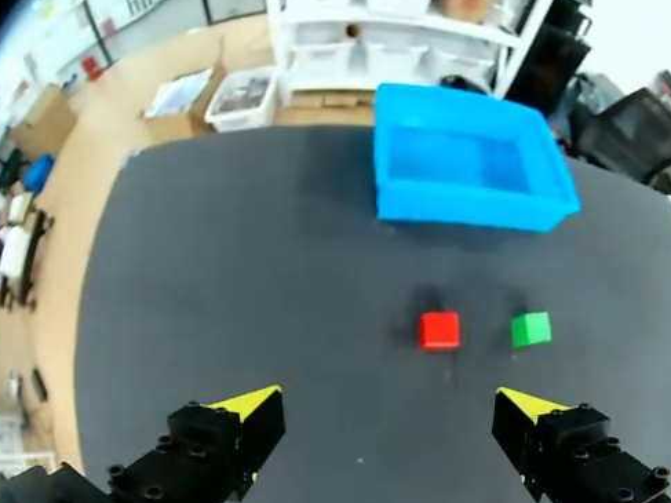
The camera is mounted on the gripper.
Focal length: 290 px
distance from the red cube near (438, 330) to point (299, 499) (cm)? 21.6 cm
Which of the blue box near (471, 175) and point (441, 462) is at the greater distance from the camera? the blue box near (471, 175)
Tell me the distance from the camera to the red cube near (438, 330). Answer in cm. 23.4 cm
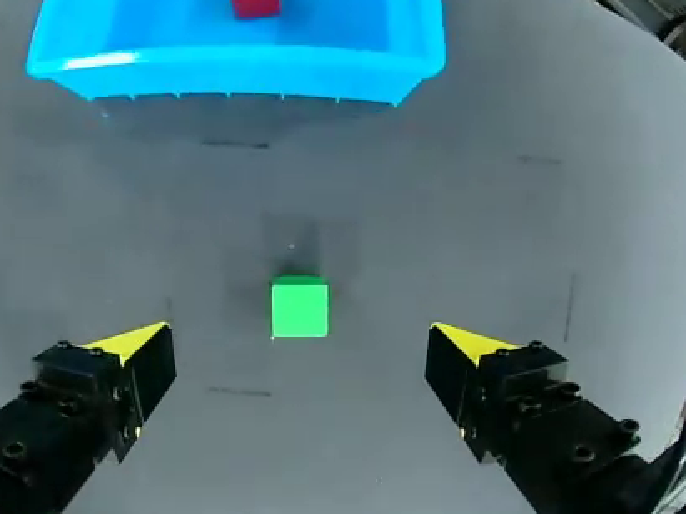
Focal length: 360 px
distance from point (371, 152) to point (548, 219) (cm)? 14.1 cm
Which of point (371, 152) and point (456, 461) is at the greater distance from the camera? point (456, 461)
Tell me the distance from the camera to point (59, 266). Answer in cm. 19.0 cm
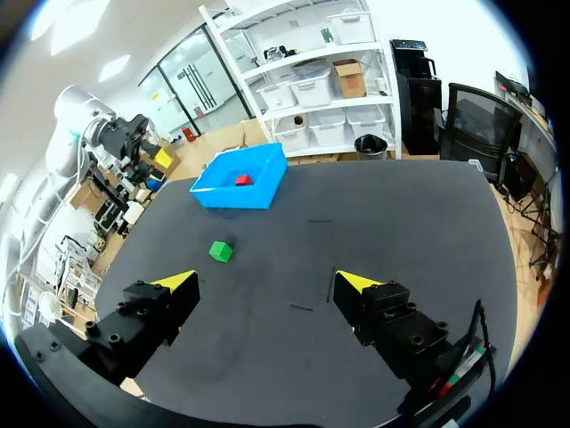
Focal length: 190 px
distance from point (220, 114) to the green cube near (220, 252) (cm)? 390.5 cm
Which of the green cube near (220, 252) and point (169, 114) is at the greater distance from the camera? point (169, 114)
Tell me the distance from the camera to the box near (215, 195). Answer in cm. 44.6 cm
